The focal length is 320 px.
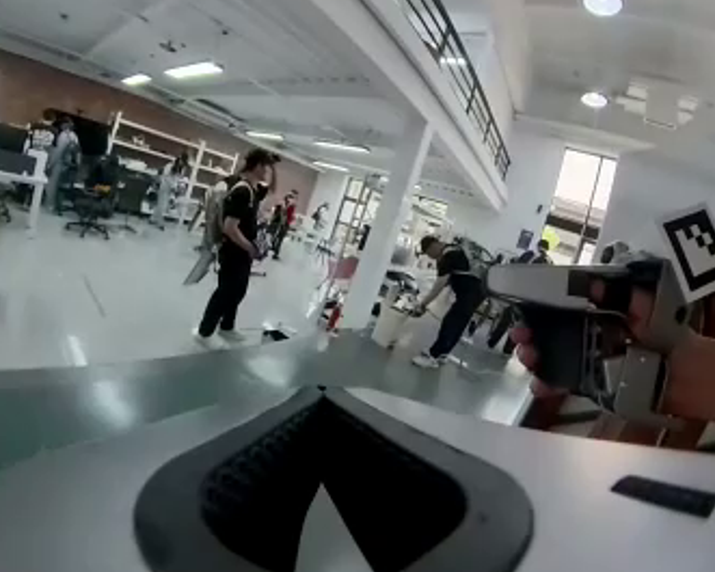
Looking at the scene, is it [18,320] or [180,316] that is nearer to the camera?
[18,320]

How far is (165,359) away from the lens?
1819mm

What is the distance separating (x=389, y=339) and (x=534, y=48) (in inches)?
258.80

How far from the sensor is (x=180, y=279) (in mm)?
3803

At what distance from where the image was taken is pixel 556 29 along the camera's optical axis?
14.638 ft

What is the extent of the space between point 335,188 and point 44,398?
5.827 meters

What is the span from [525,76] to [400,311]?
21.263 feet

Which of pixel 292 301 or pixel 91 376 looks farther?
pixel 292 301

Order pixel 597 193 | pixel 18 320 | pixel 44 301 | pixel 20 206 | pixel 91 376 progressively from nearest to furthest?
pixel 91 376
pixel 18 320
pixel 44 301
pixel 20 206
pixel 597 193

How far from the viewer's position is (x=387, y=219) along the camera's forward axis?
3.464 m

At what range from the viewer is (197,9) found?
211.5 centimetres

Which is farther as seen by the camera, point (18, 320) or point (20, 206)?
point (20, 206)

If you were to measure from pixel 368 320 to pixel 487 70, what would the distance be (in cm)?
485.8

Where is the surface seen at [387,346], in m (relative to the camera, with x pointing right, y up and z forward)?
(0.321, -0.642, 3.497)

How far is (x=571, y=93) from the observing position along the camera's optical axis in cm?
611.8

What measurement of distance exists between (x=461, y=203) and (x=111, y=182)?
7542mm

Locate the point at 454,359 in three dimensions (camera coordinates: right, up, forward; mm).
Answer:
(1136, -871, 3834)

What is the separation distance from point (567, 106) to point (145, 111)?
8.843 metres

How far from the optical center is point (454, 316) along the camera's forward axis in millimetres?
3387

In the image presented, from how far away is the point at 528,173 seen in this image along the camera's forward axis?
7211 millimetres

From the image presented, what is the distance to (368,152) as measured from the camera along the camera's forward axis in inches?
202.24

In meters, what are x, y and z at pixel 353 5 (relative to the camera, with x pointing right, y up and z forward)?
(0.020, 1.896, 1.725)

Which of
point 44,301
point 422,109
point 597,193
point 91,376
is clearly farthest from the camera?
point 597,193
